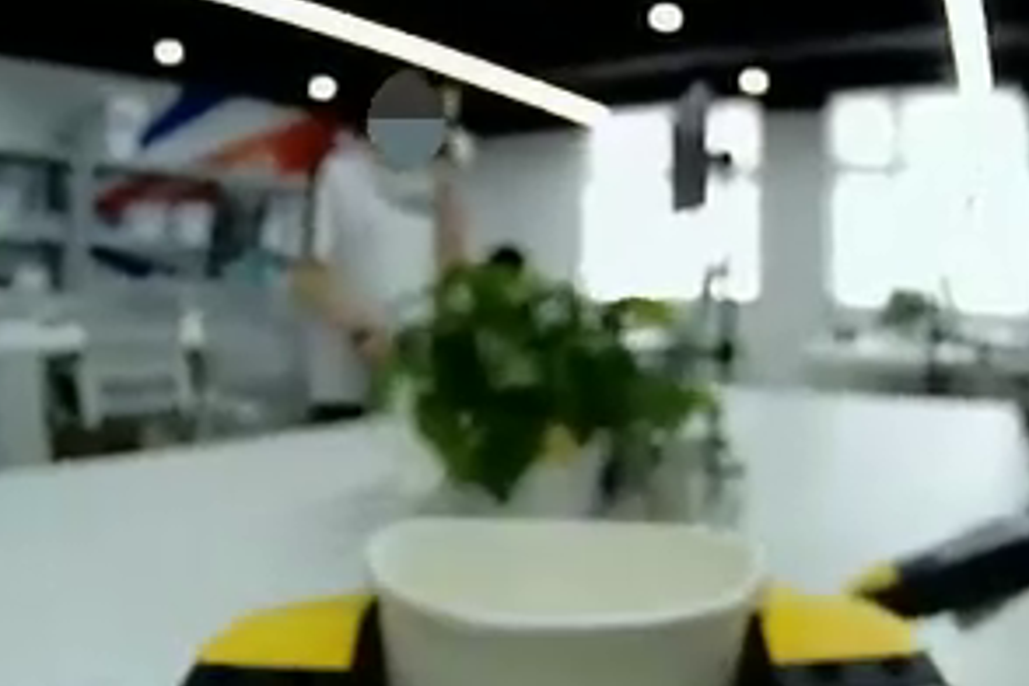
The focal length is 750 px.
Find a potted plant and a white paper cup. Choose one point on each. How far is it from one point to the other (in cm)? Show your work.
Potted plant: pixel (537, 397), depth ≈ 74.7 cm
White paper cup: pixel (558, 652), depth ≈ 7.8 cm
Offset across the image ≈ 7.5 cm
Depth offset = 74.7 - 7.8 = 66.9 cm
Straight-line distance = √(offset across the image² + depth offset²) = √(7.5² + 66.9²) = 67.3 cm
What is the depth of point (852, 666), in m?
0.08
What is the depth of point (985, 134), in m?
4.66
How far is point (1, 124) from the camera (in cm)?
400.9
